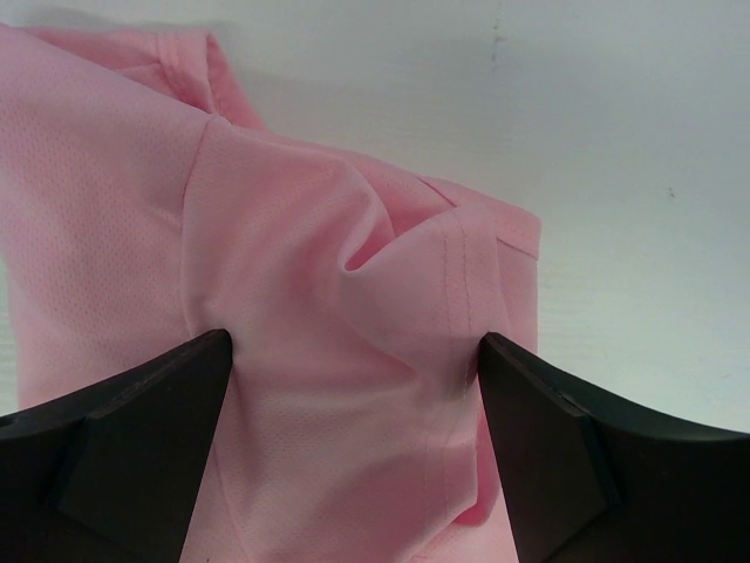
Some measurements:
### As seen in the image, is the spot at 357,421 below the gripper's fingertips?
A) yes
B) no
A

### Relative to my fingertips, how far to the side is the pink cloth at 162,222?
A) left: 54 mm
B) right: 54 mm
A

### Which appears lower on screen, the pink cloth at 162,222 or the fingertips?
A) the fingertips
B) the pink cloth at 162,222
A

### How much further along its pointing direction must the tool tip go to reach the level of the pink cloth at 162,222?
15 mm

